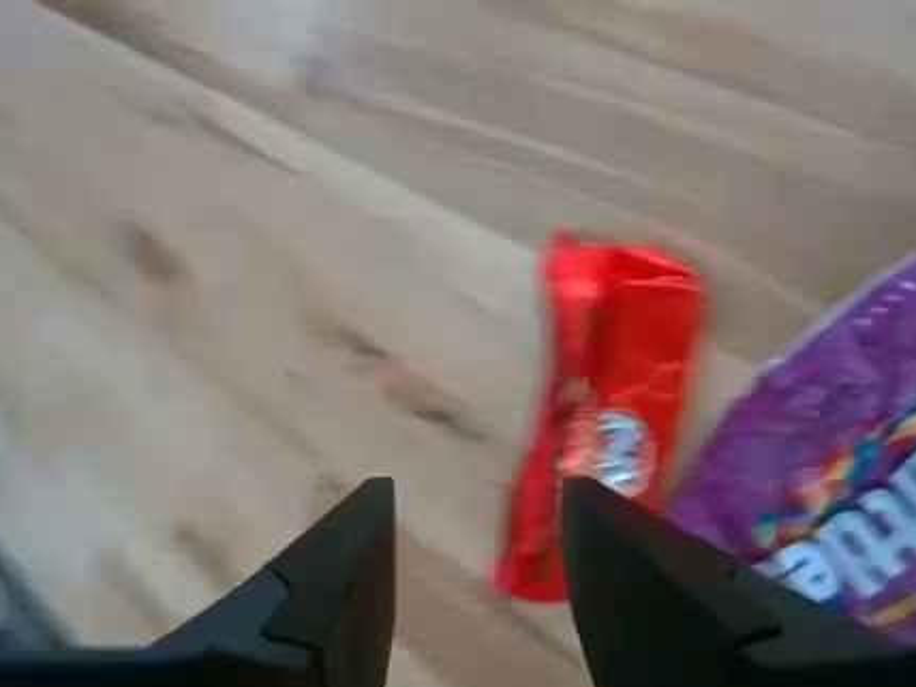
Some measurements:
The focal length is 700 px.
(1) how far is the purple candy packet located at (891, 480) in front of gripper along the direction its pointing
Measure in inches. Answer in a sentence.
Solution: Counting only the direction the gripper points, the purple candy packet located at (891, 480) is ahead of the jaw tips by 0.8 inches.
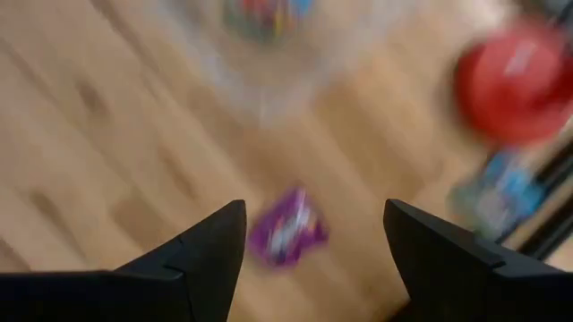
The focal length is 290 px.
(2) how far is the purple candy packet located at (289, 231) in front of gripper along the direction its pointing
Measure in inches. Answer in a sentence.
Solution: Counting only the direction the gripper points, the purple candy packet located at (289, 231) is ahead of the jaw tips by 7.7 inches.
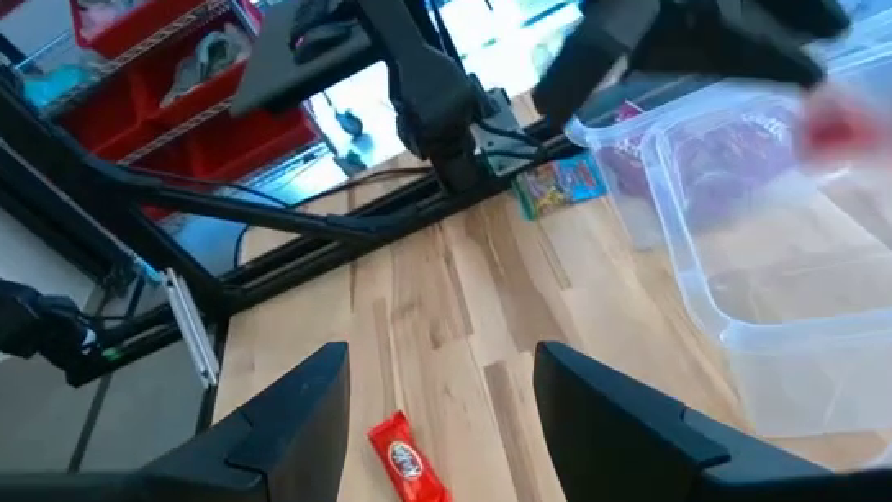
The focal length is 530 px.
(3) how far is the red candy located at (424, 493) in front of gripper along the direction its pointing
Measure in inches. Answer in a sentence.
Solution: Counting only the direction the gripper points, the red candy located at (424, 493) is ahead of the jaw tips by 9.3 inches.
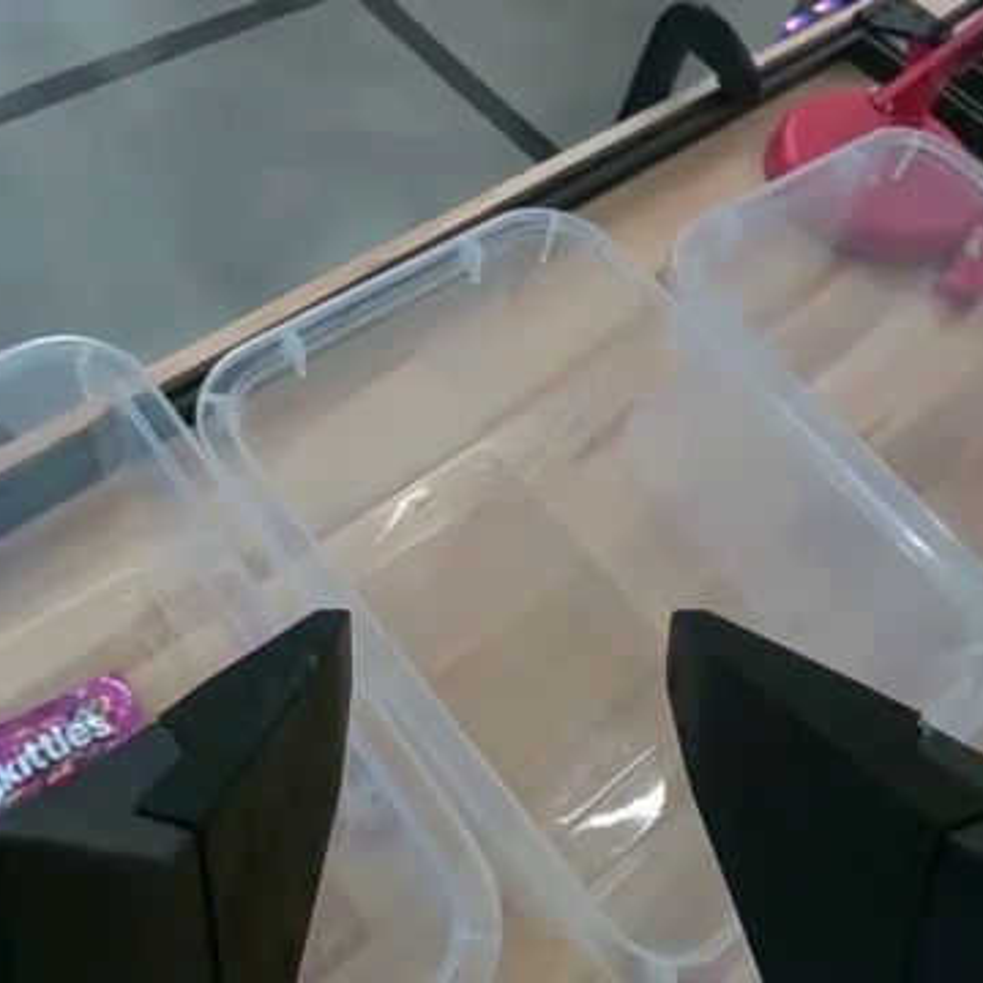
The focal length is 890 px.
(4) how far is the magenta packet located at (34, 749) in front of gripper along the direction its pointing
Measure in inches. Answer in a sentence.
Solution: Counting only the direction the gripper points, the magenta packet located at (34, 749) is ahead of the jaw tips by 8.6 inches.
